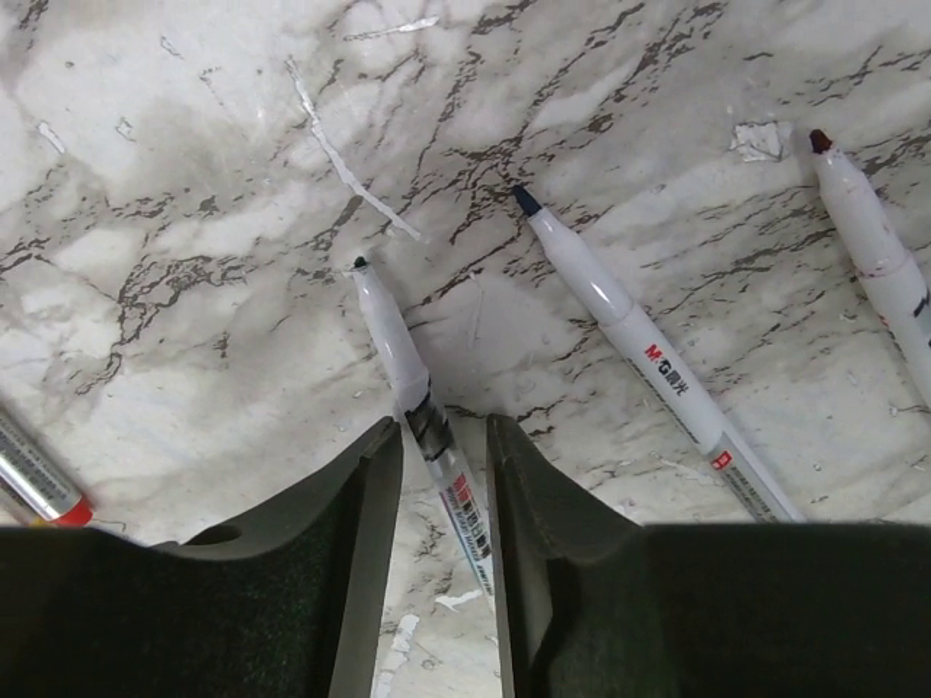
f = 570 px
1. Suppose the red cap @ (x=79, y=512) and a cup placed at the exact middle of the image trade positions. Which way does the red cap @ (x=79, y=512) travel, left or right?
right
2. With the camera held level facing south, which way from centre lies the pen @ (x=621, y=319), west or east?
west
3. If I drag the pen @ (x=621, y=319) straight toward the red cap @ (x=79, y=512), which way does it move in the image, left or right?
left
